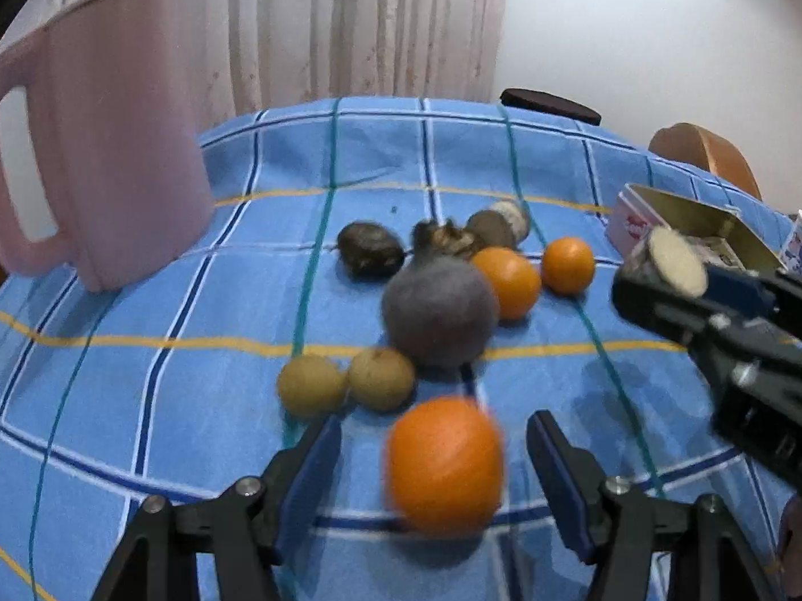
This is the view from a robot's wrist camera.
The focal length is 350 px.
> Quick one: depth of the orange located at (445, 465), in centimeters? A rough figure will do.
9cm
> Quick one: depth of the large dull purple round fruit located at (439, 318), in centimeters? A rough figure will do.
13cm
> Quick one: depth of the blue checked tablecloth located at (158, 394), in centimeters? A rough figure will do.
13cm
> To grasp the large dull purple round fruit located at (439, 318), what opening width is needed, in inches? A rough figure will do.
2in
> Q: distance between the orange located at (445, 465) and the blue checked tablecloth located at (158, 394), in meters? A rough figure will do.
0.14m
